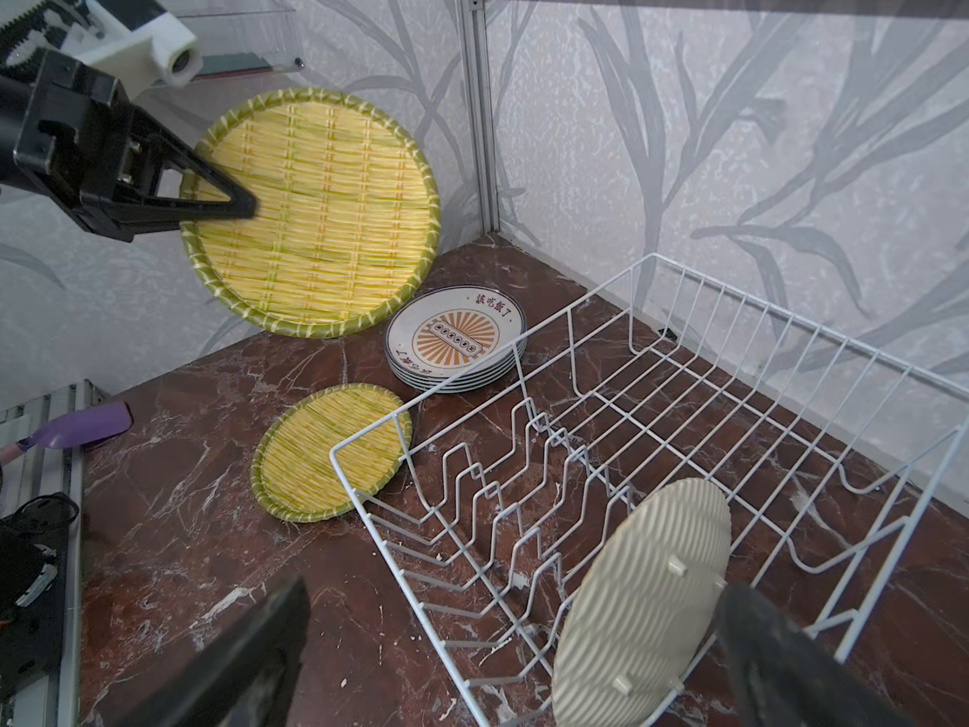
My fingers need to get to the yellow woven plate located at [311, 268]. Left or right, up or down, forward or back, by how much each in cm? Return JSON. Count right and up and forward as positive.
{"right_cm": -15.0, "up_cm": 0.8, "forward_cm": 24.2}
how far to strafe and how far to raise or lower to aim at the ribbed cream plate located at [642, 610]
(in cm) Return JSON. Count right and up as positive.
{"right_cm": 7.6, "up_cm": -13.8}
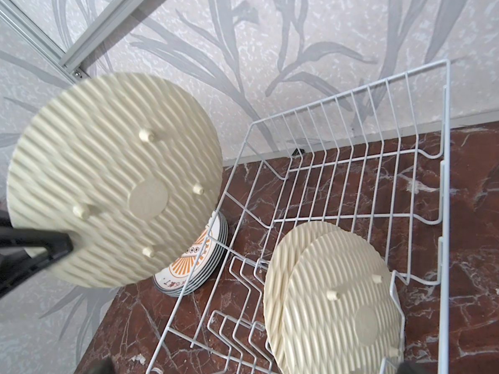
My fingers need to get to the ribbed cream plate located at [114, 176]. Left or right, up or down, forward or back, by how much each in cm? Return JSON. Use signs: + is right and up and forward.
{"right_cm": -10.4, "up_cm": 1.5, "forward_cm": 13.6}
